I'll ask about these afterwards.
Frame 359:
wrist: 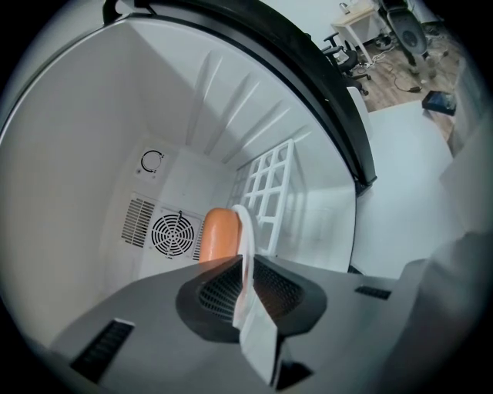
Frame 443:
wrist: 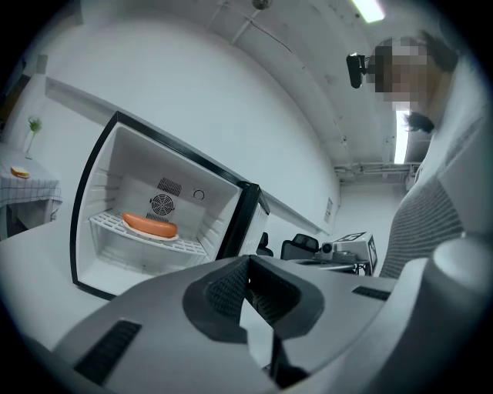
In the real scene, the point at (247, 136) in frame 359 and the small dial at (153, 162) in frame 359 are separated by 188 millimeters, point to point.
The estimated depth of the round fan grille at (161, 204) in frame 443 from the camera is 386 millimeters.
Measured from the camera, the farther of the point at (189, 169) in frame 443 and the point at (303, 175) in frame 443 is the point at (303, 175) in frame 443.
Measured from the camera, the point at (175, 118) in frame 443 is 727 millimeters away.
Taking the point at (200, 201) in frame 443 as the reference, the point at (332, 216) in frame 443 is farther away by 1847 millimeters.
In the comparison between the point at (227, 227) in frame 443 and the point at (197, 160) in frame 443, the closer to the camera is the point at (197, 160) in frame 443.
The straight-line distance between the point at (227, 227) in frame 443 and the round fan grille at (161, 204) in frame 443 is 279 millimeters.
